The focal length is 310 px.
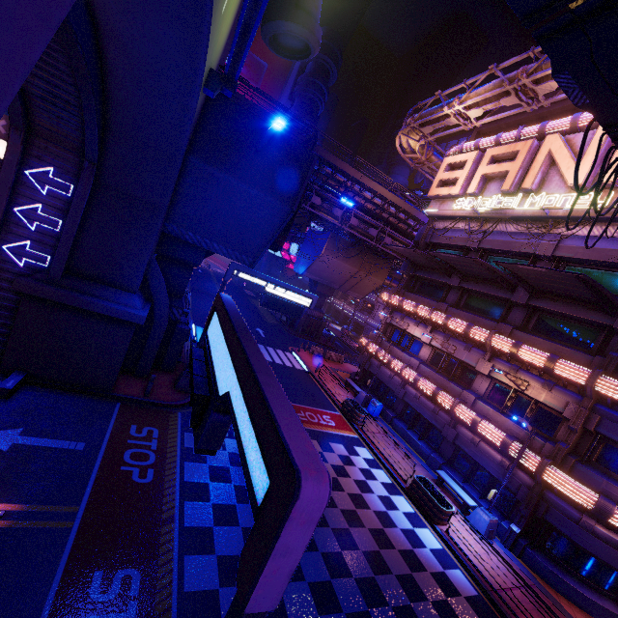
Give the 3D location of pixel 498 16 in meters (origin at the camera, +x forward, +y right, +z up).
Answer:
(61.12, 37.53, 57.78)

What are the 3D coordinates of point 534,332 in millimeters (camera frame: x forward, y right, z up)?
(17656, 12884, -1352)

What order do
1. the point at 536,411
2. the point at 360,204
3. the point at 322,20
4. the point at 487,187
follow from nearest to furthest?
1. the point at 536,411
2. the point at 487,187
3. the point at 360,204
4. the point at 322,20

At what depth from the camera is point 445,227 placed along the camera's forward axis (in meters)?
24.5

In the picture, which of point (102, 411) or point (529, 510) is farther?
point (529, 510)

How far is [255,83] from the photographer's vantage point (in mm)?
65625

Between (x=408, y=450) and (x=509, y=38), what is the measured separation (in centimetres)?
8575

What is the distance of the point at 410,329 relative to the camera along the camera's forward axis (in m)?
25.1

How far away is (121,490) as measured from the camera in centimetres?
970

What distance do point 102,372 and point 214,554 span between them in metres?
8.72

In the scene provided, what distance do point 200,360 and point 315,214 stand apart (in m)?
30.7

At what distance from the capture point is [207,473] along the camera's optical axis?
11812 millimetres

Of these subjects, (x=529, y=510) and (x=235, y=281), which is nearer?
(x=529, y=510)

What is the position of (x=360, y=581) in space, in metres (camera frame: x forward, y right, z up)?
(10.16, 1.70, -8.97)

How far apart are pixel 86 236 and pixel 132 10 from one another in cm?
833

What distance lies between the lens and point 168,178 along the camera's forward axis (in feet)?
39.7

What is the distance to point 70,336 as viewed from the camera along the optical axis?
12.5m

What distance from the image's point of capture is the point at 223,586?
8.30 metres

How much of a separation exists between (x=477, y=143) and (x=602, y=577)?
2680 cm

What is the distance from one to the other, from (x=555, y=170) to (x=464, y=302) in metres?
9.30

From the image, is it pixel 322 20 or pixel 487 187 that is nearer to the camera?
pixel 487 187

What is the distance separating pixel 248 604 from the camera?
2012 mm

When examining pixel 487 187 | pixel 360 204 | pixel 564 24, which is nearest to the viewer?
pixel 564 24
